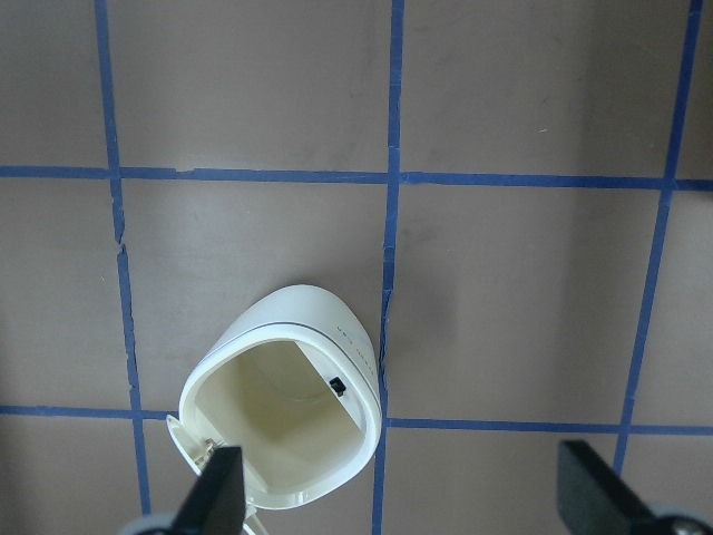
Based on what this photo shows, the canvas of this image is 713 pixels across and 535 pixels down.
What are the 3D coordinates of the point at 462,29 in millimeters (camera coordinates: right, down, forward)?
(80, -187, 411)

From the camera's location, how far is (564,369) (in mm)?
485

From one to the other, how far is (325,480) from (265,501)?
1.87 inches

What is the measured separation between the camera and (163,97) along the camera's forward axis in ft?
1.411

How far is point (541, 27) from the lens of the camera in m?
0.409

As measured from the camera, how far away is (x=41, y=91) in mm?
430

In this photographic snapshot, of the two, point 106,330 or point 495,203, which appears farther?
point 106,330

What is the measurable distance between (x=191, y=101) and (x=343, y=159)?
0.446ft

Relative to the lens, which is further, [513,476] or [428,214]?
[513,476]

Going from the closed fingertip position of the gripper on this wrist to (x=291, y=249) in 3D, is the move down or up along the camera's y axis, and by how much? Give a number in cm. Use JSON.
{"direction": "up", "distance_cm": 7.3}

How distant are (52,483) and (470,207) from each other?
510 millimetres

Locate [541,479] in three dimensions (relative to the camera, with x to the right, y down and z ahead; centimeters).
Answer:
(18.0, 21.7, 51.6)

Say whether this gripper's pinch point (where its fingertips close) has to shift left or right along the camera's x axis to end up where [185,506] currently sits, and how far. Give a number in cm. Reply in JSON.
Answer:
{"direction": "left", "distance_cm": 5.0}

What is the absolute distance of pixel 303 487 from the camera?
0.373 metres

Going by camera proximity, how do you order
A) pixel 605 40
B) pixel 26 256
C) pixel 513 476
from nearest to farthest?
pixel 605 40, pixel 26 256, pixel 513 476

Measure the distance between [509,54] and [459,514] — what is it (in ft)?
1.453

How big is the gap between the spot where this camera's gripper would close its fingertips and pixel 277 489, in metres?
0.255

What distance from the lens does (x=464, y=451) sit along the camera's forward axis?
0.511 m

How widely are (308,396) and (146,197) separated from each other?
23.4 centimetres

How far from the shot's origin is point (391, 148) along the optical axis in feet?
1.434

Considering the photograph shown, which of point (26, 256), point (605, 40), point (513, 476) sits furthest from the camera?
point (513, 476)

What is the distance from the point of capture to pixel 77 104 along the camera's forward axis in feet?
1.419

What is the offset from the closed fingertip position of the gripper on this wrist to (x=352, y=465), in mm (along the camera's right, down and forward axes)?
(-18, 81, 202)

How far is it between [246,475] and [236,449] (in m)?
0.257

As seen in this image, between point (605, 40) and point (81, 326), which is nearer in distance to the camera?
point (605, 40)

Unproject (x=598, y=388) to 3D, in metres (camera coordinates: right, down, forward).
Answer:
(0.224, 0.118, 0.489)

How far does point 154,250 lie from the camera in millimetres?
466
